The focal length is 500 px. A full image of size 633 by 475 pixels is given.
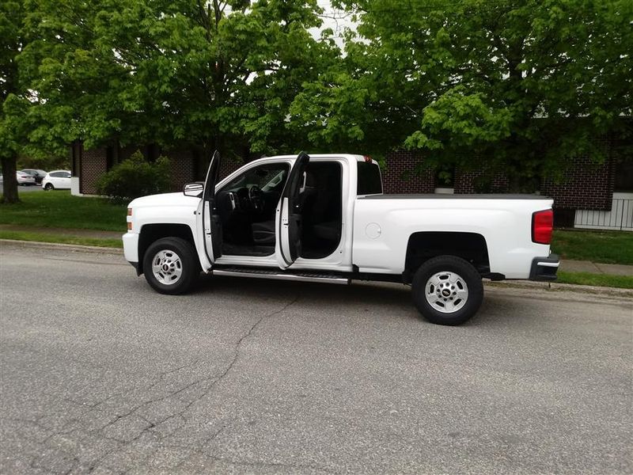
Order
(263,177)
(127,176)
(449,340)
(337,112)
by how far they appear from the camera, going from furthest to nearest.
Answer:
(127,176) → (337,112) → (263,177) → (449,340)

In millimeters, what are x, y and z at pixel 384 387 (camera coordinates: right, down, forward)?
(540, 1184, 3959)

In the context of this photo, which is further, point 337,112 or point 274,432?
point 337,112

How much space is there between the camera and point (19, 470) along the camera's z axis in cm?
275

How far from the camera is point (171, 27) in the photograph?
10320 mm

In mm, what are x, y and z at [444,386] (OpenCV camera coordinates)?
(1021, 1192, 4008)

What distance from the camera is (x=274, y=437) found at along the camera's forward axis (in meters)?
3.16

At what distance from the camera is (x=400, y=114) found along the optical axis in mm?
10141

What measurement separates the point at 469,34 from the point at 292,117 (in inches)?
148

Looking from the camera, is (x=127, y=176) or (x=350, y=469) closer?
(x=350, y=469)

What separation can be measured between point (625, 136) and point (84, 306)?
31.1 feet

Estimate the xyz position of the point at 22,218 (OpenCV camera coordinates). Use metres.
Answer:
(-9.06, -0.57, 15.45)

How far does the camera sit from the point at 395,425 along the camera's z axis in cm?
335

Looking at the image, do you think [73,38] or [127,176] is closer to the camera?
[73,38]

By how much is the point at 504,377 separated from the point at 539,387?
0.94 feet

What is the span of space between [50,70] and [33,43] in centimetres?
182

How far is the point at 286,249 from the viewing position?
20.2 ft

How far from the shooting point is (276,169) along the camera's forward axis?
680 centimetres

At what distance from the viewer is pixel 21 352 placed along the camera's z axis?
4.55 m

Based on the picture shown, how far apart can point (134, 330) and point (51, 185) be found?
115ft

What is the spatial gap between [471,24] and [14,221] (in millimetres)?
13697

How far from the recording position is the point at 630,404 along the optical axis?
376cm

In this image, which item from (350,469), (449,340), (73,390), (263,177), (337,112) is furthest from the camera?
(337,112)
